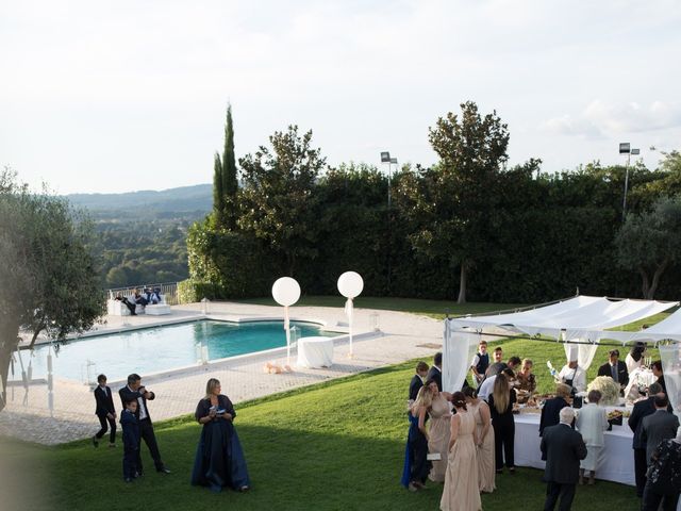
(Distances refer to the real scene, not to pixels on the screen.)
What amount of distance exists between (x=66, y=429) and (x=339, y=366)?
26.1 ft

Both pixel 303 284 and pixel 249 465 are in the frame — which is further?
pixel 303 284

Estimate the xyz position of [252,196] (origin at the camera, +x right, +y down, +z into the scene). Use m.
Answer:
(-4.15, -2.79, 34.56)

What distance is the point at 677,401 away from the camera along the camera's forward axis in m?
10.9

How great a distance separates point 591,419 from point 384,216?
82.4ft

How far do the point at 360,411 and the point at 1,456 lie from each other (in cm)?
645

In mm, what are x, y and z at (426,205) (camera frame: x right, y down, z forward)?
(3534, -2041, 30156)

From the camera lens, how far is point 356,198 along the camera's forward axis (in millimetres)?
36438

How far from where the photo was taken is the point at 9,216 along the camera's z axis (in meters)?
10.9

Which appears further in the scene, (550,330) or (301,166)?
(301,166)

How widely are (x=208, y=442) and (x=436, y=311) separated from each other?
69.3 feet

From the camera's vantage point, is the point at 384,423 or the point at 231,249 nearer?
the point at 384,423

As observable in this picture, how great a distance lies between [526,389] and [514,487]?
3.02 m

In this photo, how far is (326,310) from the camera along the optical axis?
3172 centimetres

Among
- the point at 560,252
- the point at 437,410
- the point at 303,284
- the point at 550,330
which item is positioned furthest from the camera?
the point at 303,284

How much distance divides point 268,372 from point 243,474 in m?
9.66

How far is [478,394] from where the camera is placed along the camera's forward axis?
11.5 metres

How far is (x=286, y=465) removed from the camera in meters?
11.3

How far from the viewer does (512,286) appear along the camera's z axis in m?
32.1

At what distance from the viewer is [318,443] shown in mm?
12414

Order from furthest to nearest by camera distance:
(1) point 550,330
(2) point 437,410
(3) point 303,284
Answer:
1. (3) point 303,284
2. (1) point 550,330
3. (2) point 437,410

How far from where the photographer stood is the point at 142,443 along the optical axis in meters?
12.8

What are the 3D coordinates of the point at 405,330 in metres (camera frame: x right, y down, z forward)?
(2.34, 2.68, 26.12)
